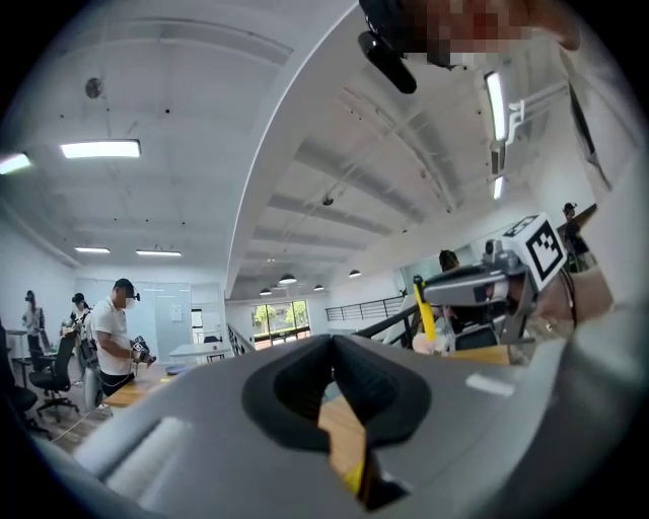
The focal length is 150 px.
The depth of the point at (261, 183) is 101.7 cm.
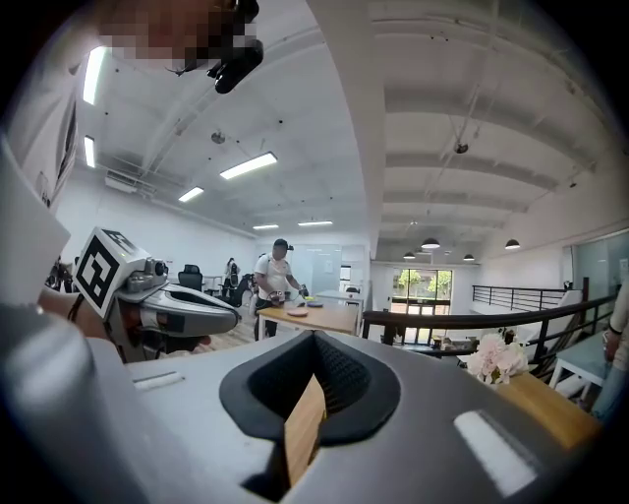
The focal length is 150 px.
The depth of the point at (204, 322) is 13.1 cm.
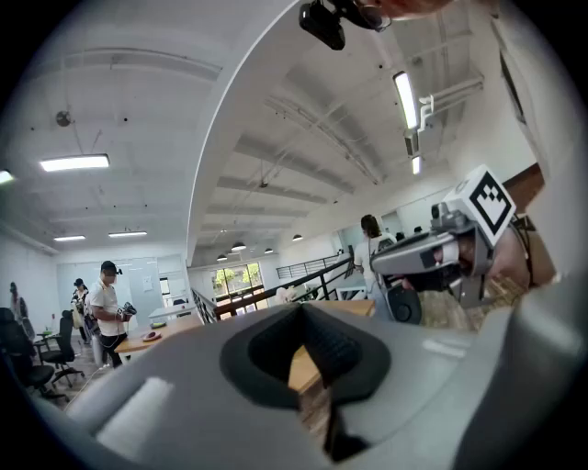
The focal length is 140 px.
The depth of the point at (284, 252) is 796.9 cm.
